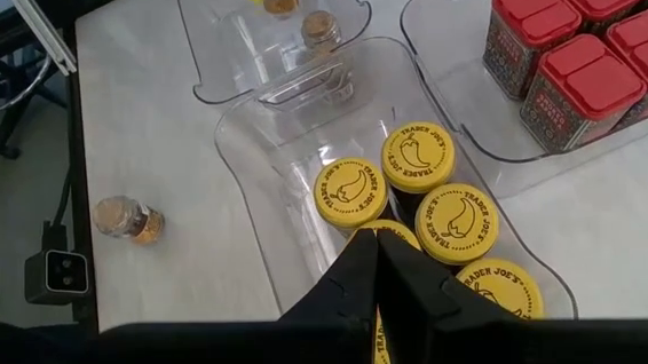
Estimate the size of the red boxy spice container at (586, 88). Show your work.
Physical span ~ 9.2 cm
Opposite edges: (533, 135), (614, 55)
Apparent span = sqrt((614 - 533)**2 + (135 - 55)**2) = 114 px
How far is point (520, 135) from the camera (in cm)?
35.6
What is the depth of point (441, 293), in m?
0.067
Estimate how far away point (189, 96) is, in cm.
46.6
